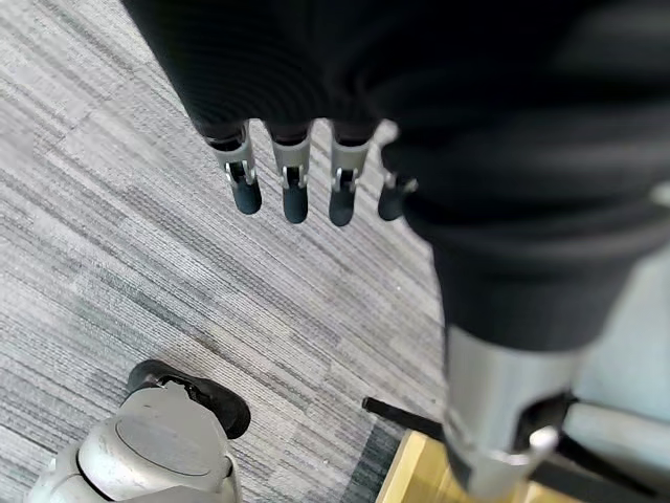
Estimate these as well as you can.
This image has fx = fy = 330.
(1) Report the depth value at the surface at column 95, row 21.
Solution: ~19 in
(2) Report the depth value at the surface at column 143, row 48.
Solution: ~20 in
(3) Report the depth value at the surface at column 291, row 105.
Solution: ~3 in
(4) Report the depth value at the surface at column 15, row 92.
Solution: ~17 in
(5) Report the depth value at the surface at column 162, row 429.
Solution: ~9 in
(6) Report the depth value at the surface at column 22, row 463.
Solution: ~16 in
